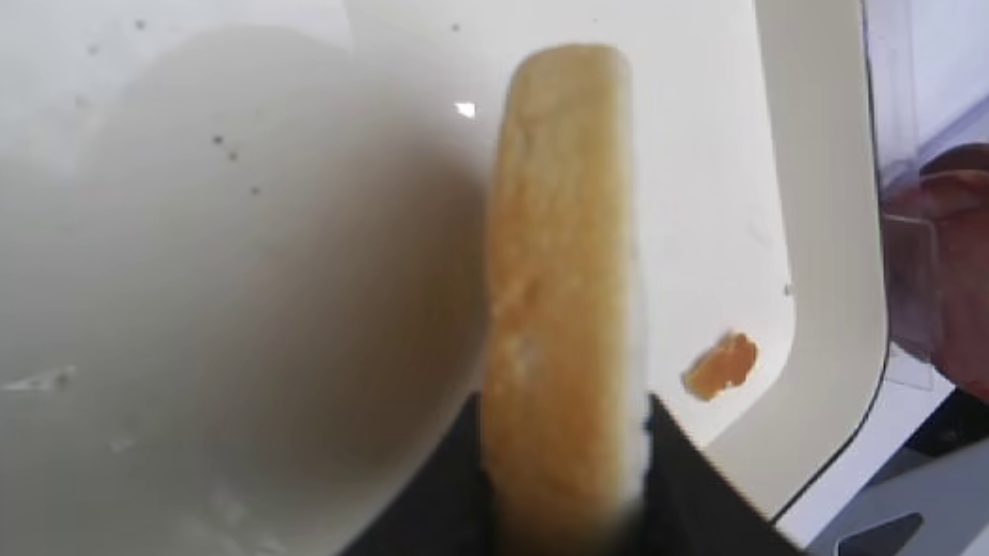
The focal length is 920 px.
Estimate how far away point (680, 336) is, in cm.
23.2
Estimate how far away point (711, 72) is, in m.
0.220
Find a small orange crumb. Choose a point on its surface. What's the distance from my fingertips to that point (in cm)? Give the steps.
Where the fingertips would meet: at (567, 459), depth ≈ 12.1 cm
Small orange crumb: at (728, 364), depth ≈ 24.4 cm
Forward = object depth − fingertip depth = 24.4 − 12.1 = 12.3 cm
Right of the fingertips ≈ 4.4 cm
Down from the fingertips ≈ 0.3 cm
Distance = √(forward² + right² + down²) = √(12.3² + 4.4² + 0.3²) = 13.1 cm
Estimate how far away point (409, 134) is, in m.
0.168
